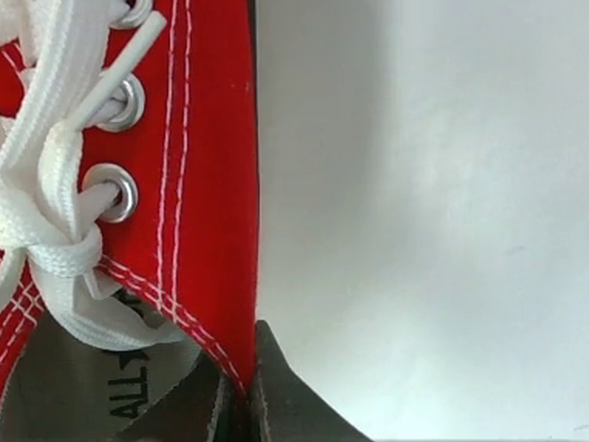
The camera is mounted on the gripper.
How much distance lies between the point at [8, 166] and the point at [141, 295], point to point? (in inches) Digits only.
1.3
Who's farther from the camera here, the point at [141, 295] or the point at [476, 235]?
point at [476, 235]
Distance of the point at [8, 166] from the lens? (in inches) Digits only.
3.8
Let me know the depth of the point at [19, 350]. (in inches) Digits only.
4.5
Distance of the point at [328, 50] from the lens? (in inches) Digits only.
6.9
If I'm looking through this camera, how far away is the point at [211, 173]? (in inches) Digits only.
4.6
